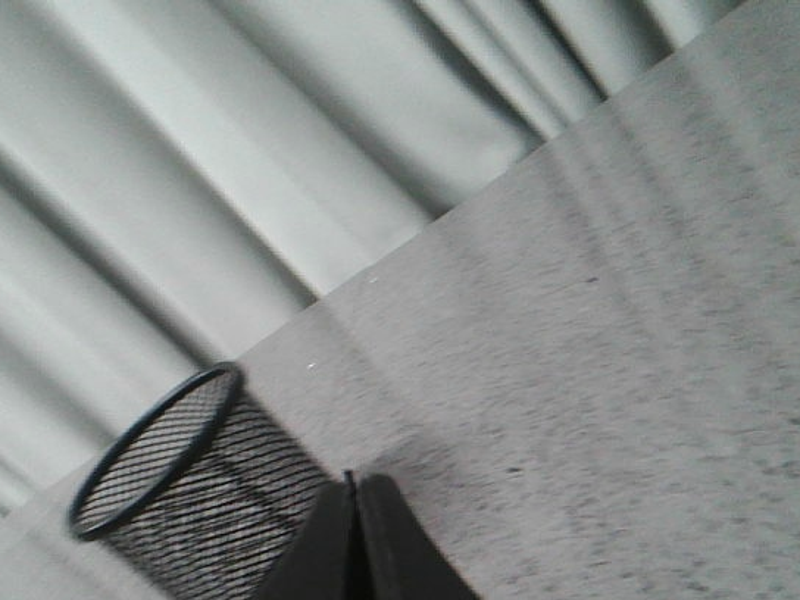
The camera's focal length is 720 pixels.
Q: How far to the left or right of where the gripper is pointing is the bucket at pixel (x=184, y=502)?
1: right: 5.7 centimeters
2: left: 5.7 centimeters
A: 2
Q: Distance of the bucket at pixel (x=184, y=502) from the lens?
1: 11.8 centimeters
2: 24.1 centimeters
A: 2
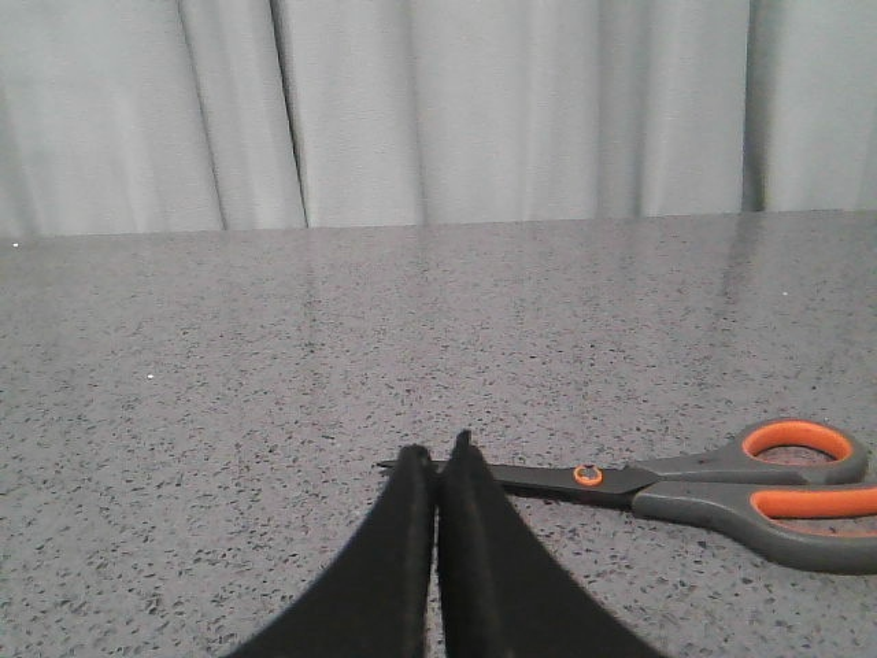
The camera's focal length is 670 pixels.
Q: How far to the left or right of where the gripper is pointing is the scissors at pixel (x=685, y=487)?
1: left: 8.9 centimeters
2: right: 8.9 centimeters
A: 2
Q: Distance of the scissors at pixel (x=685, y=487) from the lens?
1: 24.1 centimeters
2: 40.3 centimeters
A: 1
